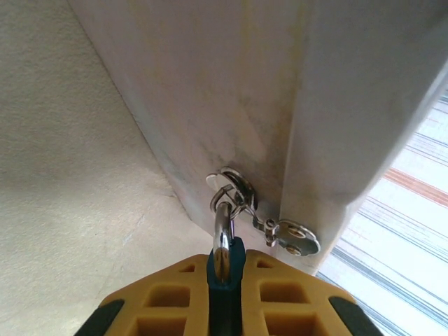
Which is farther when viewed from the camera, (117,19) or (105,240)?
(105,240)

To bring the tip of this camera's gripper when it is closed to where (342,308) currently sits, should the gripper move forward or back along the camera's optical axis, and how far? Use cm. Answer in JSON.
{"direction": "back", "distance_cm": 3.5}

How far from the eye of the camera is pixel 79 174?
0.101m

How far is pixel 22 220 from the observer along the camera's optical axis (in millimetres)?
92

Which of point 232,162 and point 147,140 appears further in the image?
point 147,140

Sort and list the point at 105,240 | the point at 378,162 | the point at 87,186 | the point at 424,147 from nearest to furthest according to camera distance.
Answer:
the point at 378,162 → the point at 87,186 → the point at 105,240 → the point at 424,147

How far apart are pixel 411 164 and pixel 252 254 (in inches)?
27.75

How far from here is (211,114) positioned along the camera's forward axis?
75 millimetres

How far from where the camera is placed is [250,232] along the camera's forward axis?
111 mm

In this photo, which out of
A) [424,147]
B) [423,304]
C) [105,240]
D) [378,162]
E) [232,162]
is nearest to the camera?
[378,162]

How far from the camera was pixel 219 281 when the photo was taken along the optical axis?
0.245ft

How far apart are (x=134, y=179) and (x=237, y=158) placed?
0.065m

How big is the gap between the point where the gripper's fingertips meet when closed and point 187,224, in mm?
104

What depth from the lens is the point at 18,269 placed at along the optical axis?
0.100 metres

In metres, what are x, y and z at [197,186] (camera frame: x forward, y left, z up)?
(0.125, 0.011, -0.009)

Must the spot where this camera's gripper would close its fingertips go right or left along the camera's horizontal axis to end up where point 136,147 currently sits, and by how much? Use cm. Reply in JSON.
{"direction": "left", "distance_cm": 3.8}

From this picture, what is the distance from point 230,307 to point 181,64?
63 millimetres

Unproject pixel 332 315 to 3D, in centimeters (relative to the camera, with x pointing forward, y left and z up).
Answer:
(5.6, -2.3, -3.1)

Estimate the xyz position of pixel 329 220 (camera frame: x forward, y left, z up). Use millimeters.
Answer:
(73, -29, -15)

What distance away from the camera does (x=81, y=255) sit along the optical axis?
0.406 feet

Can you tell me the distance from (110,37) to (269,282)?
79 mm

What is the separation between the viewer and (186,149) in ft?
0.340

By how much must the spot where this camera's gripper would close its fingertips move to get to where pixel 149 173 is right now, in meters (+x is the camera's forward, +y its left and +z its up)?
(0.041, 0.036, 0.031)

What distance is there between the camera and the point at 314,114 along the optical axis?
0.173ft

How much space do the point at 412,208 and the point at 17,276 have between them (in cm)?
72.6

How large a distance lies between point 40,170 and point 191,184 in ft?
0.203

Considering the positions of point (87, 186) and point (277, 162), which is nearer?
point (277, 162)
